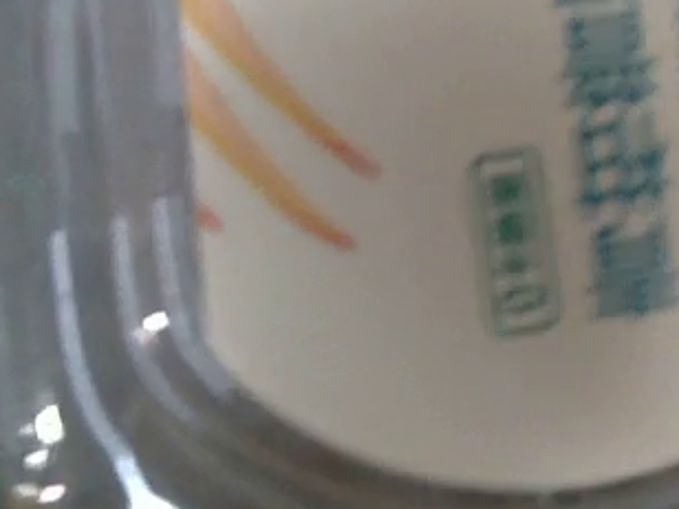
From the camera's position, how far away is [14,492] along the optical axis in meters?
0.095

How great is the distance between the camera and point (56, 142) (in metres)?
0.091

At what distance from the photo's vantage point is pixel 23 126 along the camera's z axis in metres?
0.093

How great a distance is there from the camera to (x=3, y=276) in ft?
0.311

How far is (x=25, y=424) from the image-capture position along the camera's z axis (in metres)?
0.095

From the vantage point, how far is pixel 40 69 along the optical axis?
0.091m
